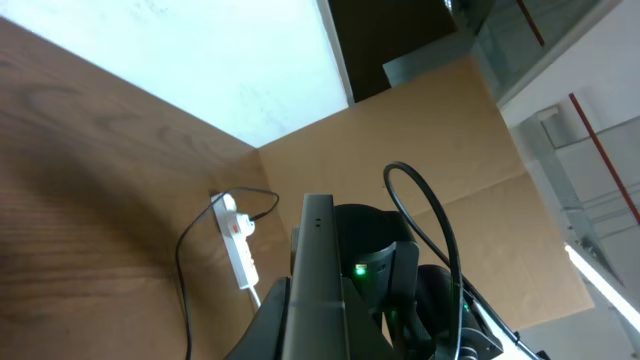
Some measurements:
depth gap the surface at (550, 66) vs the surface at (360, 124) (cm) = 57.4
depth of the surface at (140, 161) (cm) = 52.0
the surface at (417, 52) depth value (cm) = 107.4
